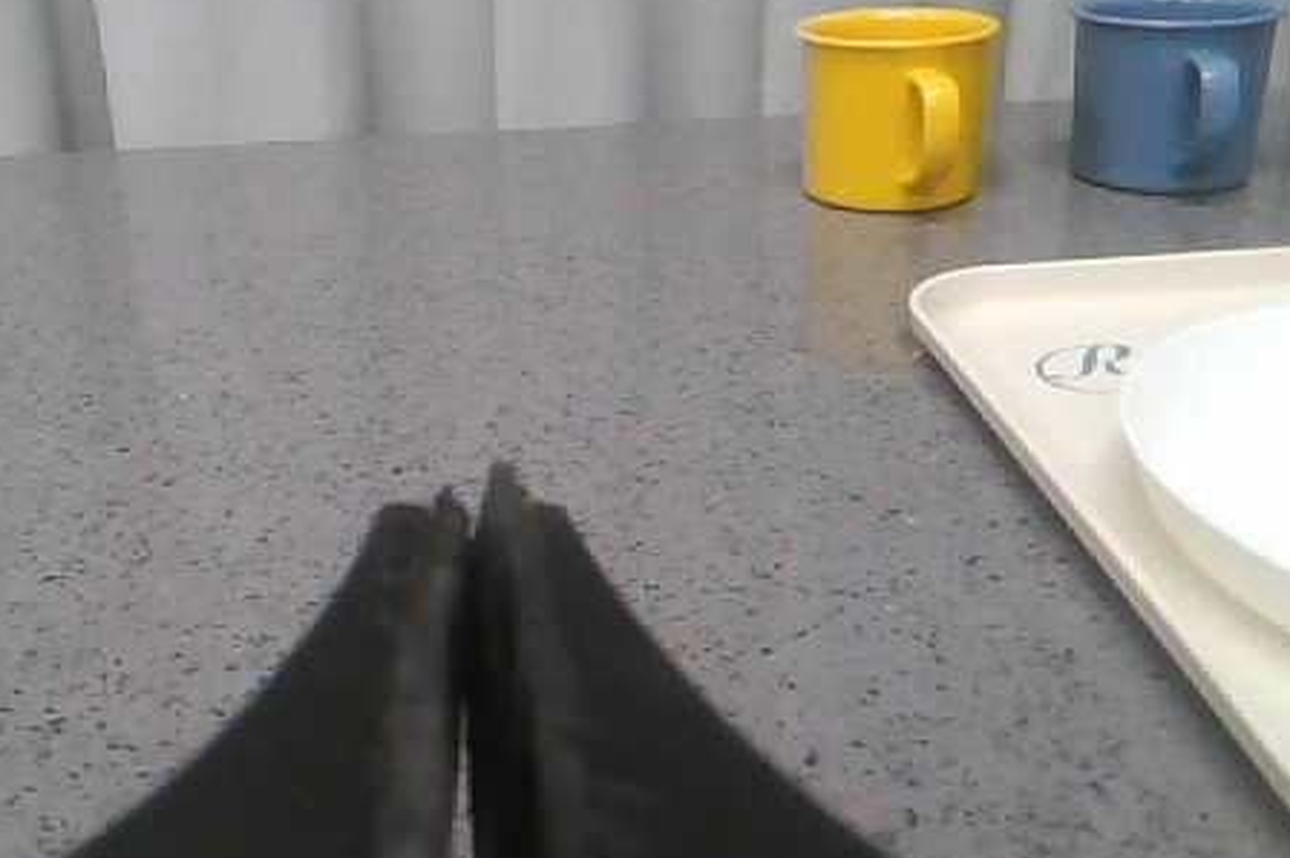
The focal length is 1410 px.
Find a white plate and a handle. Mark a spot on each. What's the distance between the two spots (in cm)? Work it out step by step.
White plate: at (1259, 418), depth ≈ 35.5 cm
Handle: at (940, 105), depth ≈ 50.8 cm
Offset in the image plane ≈ 10.2 cm
Depth offset = 50.8 - 35.5 = 15.3 cm
Distance = √(offset in the image plane² + depth offset²) = √(10.2² + 15.3²) = 18.4 cm
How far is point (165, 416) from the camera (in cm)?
40.7
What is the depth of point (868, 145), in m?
0.539
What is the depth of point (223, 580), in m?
0.319
